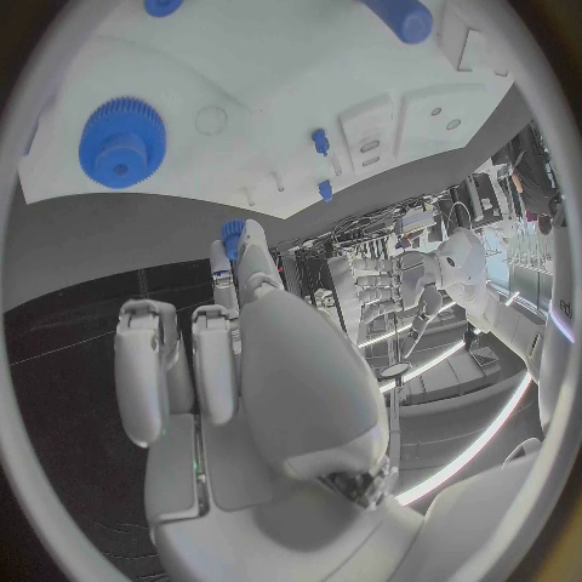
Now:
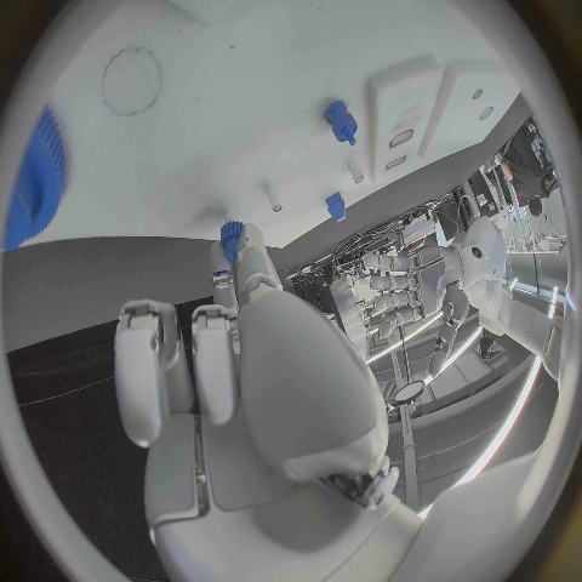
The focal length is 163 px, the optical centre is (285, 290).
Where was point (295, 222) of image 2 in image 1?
[295, 199]
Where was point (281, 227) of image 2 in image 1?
[284, 202]
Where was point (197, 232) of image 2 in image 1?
[226, 200]
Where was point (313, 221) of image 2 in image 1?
[310, 199]
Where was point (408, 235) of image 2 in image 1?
[406, 224]
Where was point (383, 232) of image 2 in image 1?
[380, 216]
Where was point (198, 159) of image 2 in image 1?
[236, 158]
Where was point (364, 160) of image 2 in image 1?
[345, 159]
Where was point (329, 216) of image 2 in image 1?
[321, 197]
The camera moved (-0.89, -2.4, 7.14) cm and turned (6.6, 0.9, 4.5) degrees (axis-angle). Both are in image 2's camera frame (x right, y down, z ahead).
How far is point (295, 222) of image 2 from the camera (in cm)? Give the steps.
Match in image 1: (295, 199)
Lens distortion: too large to triangulate
Depth ≈ 20.1 cm
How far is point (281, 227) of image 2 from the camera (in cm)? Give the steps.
Match in image 1: (284, 202)
Lens distortion: too large to triangulate
Depth ≈ 19.8 cm
